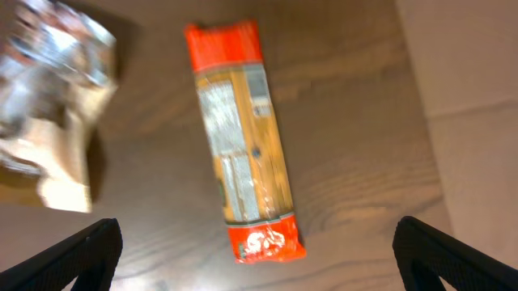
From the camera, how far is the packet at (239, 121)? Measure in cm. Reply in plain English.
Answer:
Along the camera's viewing axis, the packet at (239, 121) is 29.3 cm out.
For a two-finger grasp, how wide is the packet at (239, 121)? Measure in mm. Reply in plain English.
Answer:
To fit around the packet at (239, 121), the fingers should spread 80 mm.
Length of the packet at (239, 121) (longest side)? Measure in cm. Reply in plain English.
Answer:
Taking its longest dimension, the packet at (239, 121) measures about 26.9 cm.
